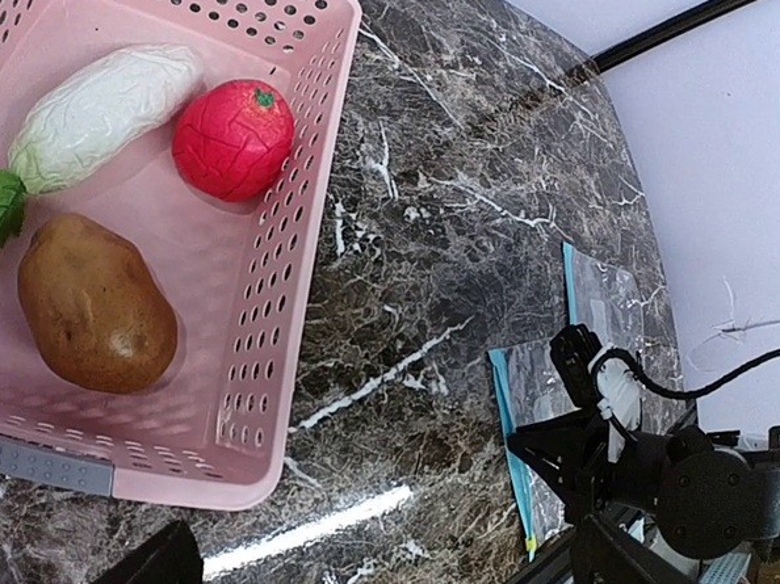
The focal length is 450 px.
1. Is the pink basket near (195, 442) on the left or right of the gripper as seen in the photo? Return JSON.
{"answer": "left"}
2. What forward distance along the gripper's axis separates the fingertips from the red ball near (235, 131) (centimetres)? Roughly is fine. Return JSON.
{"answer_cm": 16}
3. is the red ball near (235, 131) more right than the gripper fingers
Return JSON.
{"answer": false}
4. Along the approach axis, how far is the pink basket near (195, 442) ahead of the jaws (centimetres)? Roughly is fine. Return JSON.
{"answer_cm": 11}
